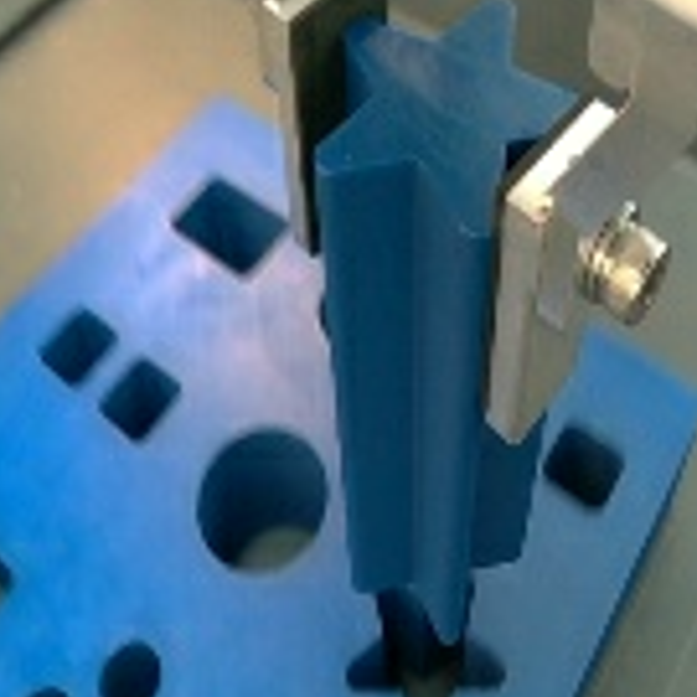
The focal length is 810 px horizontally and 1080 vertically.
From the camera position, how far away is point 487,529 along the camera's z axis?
16.2cm

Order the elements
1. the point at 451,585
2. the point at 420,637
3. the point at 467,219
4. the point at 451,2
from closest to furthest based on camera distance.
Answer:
the point at 467,219, the point at 451,585, the point at 420,637, the point at 451,2

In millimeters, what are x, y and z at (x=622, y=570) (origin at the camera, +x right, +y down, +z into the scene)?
(85, 52, 242)

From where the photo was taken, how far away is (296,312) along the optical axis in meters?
0.303

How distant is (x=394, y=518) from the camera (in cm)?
16.4

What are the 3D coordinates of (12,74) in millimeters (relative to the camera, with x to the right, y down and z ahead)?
(-188, -114, 473)

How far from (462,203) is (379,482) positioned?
2.19 inches

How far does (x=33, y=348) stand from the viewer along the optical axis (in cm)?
30.2

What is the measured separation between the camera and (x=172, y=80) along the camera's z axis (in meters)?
0.461

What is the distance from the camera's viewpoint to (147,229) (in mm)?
330

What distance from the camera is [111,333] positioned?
12.11 inches

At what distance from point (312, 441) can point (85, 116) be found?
9.78 inches

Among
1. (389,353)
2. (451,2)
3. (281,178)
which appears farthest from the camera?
(451,2)

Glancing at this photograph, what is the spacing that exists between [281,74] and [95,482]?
0.547ft

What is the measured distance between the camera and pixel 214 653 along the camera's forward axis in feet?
0.779

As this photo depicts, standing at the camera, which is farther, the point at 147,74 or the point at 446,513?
the point at 147,74

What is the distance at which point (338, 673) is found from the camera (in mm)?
232

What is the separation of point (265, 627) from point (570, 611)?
0.092m

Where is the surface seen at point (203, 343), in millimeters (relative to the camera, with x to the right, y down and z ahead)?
(-52, -1, 298)

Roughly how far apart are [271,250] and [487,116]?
0.226 meters

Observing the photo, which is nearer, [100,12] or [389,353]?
[389,353]

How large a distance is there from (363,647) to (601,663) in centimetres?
9.7

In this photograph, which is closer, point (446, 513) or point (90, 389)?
point (446, 513)
